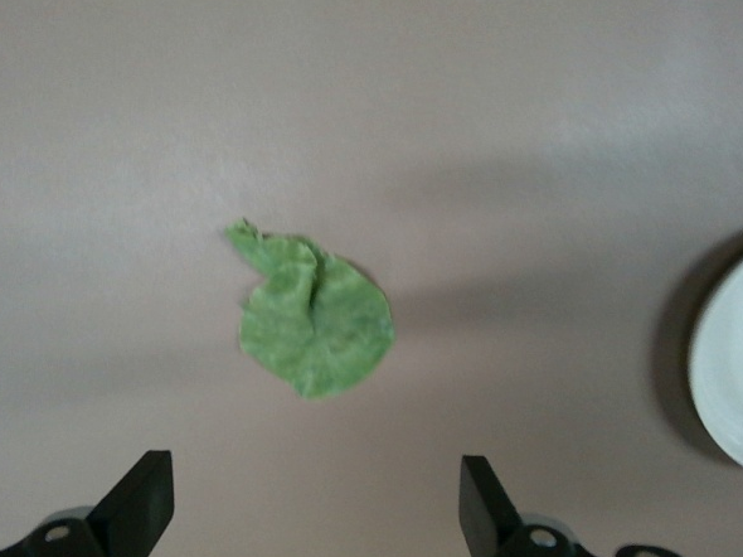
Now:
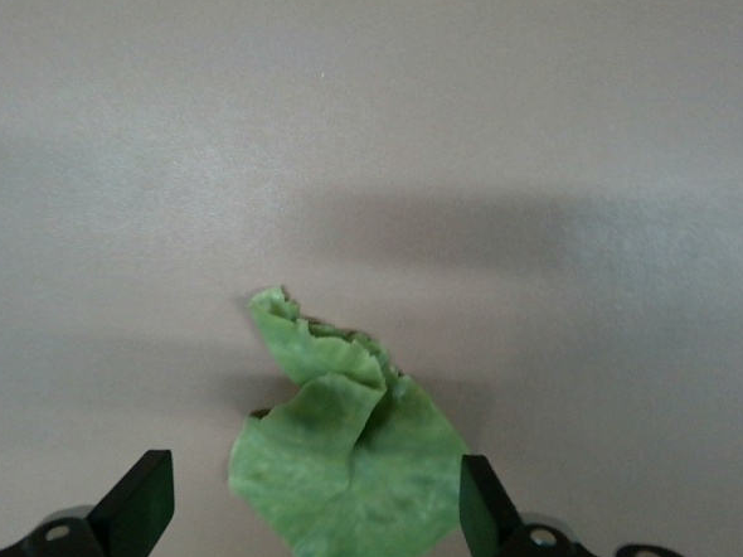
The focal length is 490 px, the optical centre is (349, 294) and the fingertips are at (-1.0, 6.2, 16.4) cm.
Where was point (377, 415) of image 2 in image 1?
[319, 283]
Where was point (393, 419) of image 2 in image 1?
[329, 283]
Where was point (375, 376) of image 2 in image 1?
[309, 256]
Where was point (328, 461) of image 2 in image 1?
[297, 320]
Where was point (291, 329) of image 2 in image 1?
[253, 241]
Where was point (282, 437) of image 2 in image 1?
[265, 312]
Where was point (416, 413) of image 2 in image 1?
[342, 276]
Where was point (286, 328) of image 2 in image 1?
[250, 241]
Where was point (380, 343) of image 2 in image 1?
[311, 237]
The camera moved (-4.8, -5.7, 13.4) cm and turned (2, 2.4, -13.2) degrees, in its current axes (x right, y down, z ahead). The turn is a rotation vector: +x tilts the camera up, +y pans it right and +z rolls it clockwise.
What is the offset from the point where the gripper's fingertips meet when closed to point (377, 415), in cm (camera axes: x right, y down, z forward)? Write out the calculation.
In image 1: (319, 283)
Lens distortion: small
With the camera's turn undone = (319, 283) rotated by (-2, -2.4, 13.2) degrees = (300, 291)
Disparity in y = 291 - 415 = -124 px
Pixels from centre = 291 - 294 = -3 px
Depth = (focal length × move down - pixels from centre × move ahead) / disparity = (490 × (-5.7) - (-3) × 13.4) / (-124) = (-2793 - (-40.2)) / (-124) = -2752.8 / (-124) = 22.2 cm
Right of the camera = (x - centre x) × depth / focal length = (377 - 349) × 22.2 / 490 = 1.3 cm
Down from the camera = (y - centre y) × depth / focal length = (415 - 294) × 22.2 / 490 = 5.5 cm
From the fingertips = (right, down, depth) - fingertips = (1.3, 5.5, 22.2) - (-1.0, 6.2, 16.4) = (2.3, -0.7, 5.8) cm
If I closed now, would that point be between the fingertips? no
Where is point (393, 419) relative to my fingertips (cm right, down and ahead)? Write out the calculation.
In image 1: (329, 283)
Lens distortion: small
With the camera's turn undone = (329, 283) rotated by (-2, -2.4, 13.2) degrees = (310, 293)
Disparity in y = 293 - 419 = -126 px
Pixels from centre = 293 - 294 = -1 px
Depth = (focal length × move down - pixels from centre × move ahead) / disparity = (490 × (-5.7) - (-1) × 13.4) / (-126) = (-2793 - (-13.4)) / (-126) = -2779.6 / (-126) = 22.1 cm
Right of the camera = (x - centre x) × depth / focal length = (393 - 349) × 22.1 / 490 = 2.0 cm
Down from the camera = (y - centre y) × depth / focal length = (419 - 294) × 22.1 / 490 = 5.6 cm
From the fingertips = (right, down, depth) - fingertips = (2.0, 5.6, 22.1) - (-1.0, 6.2, 16.4) = (3.0, -0.6, 5.7) cm
If I closed now, would that point be between the fingertips? no
